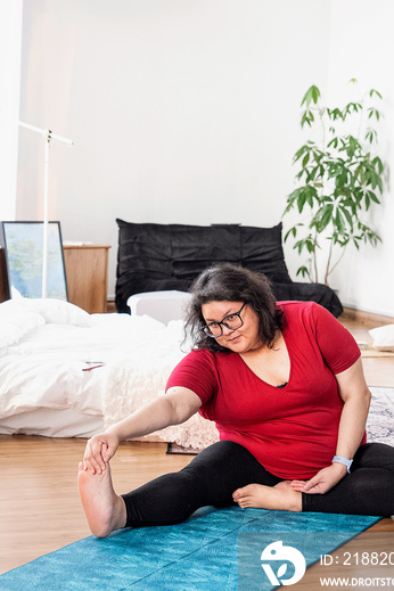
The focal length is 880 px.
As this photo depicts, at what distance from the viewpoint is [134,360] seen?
334 cm

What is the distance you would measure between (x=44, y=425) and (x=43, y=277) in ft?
5.49

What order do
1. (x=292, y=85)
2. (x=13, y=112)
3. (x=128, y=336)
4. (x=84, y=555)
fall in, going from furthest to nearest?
1. (x=292, y=85)
2. (x=13, y=112)
3. (x=128, y=336)
4. (x=84, y=555)

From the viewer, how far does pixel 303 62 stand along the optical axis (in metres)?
7.04

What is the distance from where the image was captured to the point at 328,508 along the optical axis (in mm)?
2524

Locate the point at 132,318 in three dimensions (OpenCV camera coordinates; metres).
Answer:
(-0.33, 0.12, 4.46)

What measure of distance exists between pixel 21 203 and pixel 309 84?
2633 millimetres

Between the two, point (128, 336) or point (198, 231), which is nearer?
point (128, 336)

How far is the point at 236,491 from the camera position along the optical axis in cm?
249

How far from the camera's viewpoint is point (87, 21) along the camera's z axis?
6071 millimetres

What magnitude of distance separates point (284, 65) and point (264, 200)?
1.09m

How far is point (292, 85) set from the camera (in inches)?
276

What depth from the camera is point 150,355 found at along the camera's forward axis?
11.3ft

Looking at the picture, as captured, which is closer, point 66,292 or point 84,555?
point 84,555

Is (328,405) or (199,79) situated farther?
(199,79)

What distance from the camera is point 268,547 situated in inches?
89.0

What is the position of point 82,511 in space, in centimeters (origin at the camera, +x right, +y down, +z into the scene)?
(-33, 62, 254)

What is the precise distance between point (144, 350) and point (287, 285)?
8.43ft

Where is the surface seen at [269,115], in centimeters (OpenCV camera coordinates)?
(58, -143, 696)

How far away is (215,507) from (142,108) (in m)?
4.36

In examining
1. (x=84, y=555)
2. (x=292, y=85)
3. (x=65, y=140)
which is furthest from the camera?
(x=292, y=85)

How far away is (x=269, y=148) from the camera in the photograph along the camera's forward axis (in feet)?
22.9

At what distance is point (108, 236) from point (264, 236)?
3.72 ft
